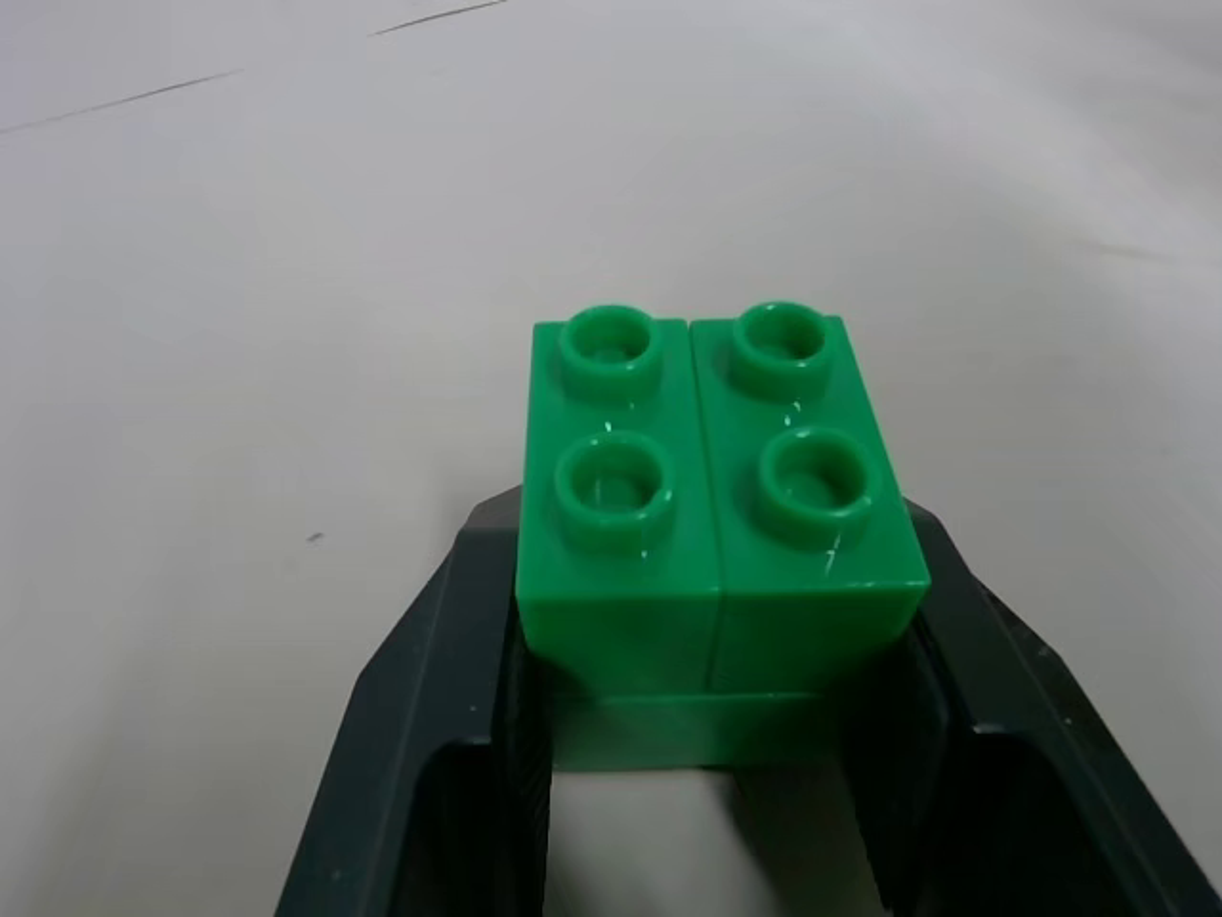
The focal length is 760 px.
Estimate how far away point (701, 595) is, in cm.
6.0
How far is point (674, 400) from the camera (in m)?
0.073
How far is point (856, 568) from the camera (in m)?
0.061
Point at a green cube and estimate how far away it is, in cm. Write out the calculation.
Pixel: (701, 505)
Edges: (519, 539), (916, 531)
Span in pixels = sqrt((916 - 519)^2 + (539 - 531)^2) = 397 px
Real span ≈ 3.3 cm
Depth = focal length * real span / span in pixels = 760 * 3.3 / 397 = 6.3 cm
